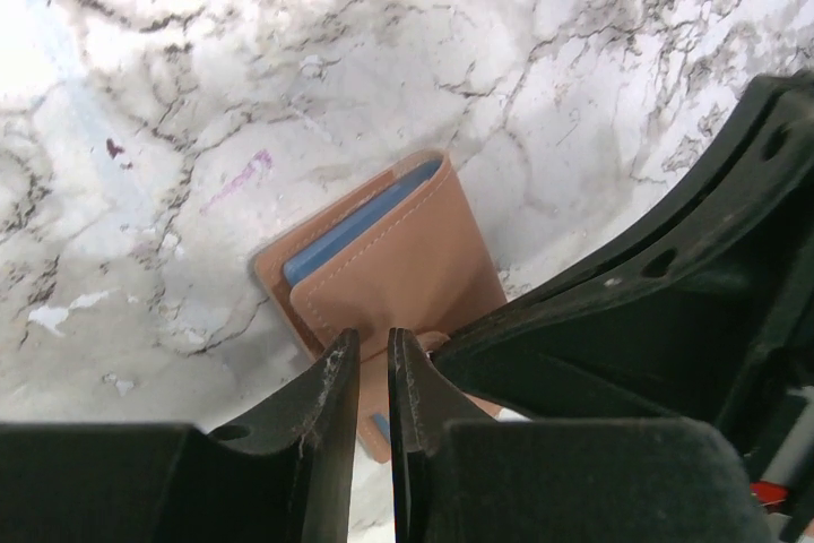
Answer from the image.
**Measure the sideways offset of the brown card holder located at (412, 277) from the jaws. Use centimetres.**
1.1 centimetres right

**Please report the distance between the lens and the brown card holder located at (412, 277). Use centimetres.**
16.4 centimetres

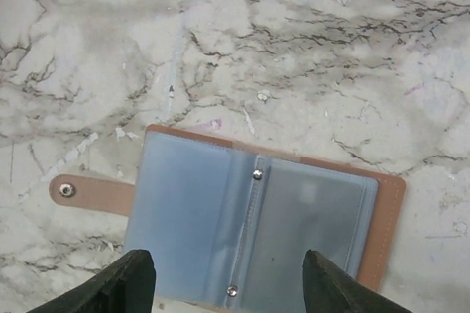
**Please report the distance between the lens and the card holder located at (234, 208). Use centimetres.**
25.2 centimetres

